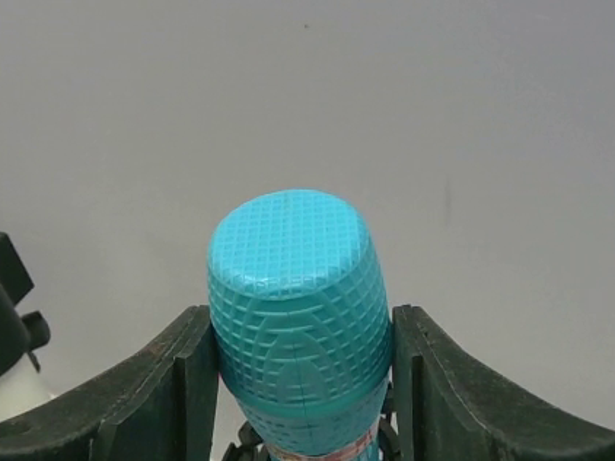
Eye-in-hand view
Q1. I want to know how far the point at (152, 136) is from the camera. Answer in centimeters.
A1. Around 32.5 centimeters.

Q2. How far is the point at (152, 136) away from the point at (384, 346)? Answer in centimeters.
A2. Roughly 23.2 centimeters in a straight line.

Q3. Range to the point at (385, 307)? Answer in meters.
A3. About 0.134 meters from the camera.

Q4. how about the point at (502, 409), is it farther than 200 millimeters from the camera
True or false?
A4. false

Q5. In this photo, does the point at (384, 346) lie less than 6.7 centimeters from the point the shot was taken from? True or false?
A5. false

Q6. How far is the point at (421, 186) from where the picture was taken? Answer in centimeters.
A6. Around 25.7 centimeters.

